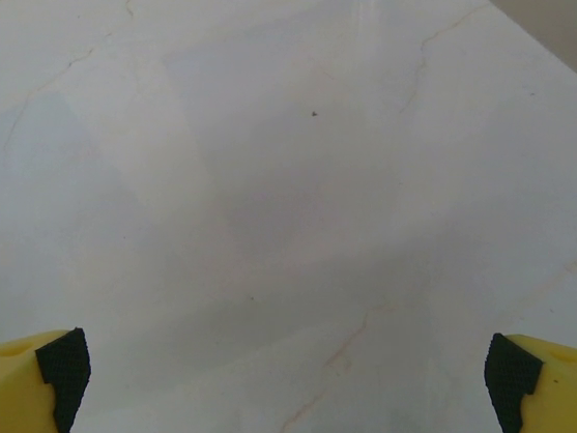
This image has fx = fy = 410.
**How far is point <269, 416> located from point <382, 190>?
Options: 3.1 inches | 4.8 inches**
4.8 inches

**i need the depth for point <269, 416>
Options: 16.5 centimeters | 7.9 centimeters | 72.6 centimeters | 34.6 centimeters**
16.5 centimeters

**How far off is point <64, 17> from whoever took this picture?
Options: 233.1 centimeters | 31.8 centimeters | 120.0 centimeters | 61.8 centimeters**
31.8 centimeters

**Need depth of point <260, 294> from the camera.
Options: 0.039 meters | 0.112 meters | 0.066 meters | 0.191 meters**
0.191 meters

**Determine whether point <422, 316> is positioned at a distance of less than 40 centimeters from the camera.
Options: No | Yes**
Yes

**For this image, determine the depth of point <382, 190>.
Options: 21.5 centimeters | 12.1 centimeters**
21.5 centimeters

